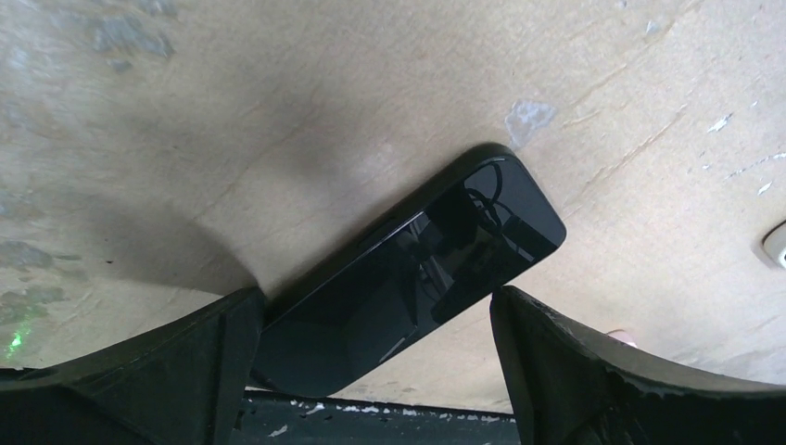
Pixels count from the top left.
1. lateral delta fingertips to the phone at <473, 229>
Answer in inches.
Estimate: 1.3 inches to the right.
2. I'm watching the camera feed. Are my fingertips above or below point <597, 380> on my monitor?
In the photo, the fingertips are above point <597, 380>.
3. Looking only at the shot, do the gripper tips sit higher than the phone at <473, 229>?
No.
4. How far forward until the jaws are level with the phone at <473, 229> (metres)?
0.014 metres from the fingertips.
